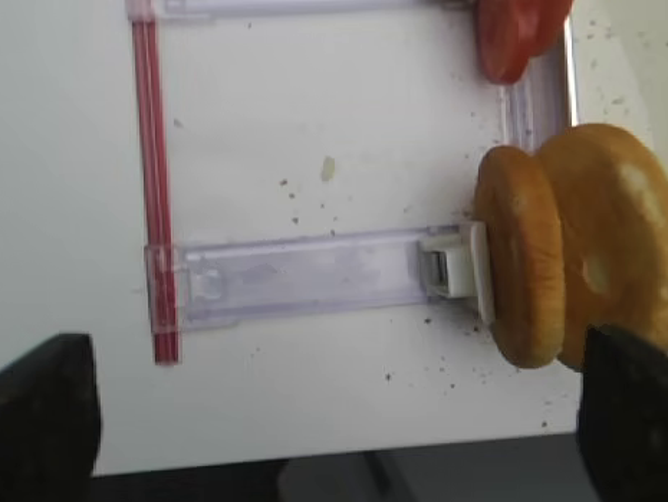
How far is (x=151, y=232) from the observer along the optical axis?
0.313 meters

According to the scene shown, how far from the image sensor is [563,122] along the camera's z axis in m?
0.310

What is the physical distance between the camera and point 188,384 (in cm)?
31.8

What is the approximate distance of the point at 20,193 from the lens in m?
0.308

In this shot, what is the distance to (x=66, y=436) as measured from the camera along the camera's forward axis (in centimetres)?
10.4

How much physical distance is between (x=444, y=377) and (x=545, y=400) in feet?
0.161

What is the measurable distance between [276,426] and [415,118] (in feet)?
0.503

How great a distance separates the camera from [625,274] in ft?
0.810

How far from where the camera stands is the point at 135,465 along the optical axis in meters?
0.318

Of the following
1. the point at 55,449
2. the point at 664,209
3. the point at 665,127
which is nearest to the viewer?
the point at 55,449

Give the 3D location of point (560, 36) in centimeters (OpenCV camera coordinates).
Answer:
(10.0, -9.5, 30.8)

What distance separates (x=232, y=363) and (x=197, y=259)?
49 millimetres

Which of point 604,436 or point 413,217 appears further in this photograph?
point 413,217

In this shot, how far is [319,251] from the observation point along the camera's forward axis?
31.9cm

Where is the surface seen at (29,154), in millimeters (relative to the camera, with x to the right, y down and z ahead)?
(-133, -42, 307)

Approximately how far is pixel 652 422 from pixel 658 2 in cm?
29.2

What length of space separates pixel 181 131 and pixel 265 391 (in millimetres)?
123

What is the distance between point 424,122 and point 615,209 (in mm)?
103

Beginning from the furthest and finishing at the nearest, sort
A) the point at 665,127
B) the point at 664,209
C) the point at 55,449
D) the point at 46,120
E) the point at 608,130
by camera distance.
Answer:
1. the point at 665,127
2. the point at 46,120
3. the point at 608,130
4. the point at 664,209
5. the point at 55,449

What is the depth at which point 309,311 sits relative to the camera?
320 mm

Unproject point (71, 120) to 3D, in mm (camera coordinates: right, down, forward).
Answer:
(-115, -57, 308)

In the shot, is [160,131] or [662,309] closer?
[662,309]

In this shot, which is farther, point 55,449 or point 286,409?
point 286,409
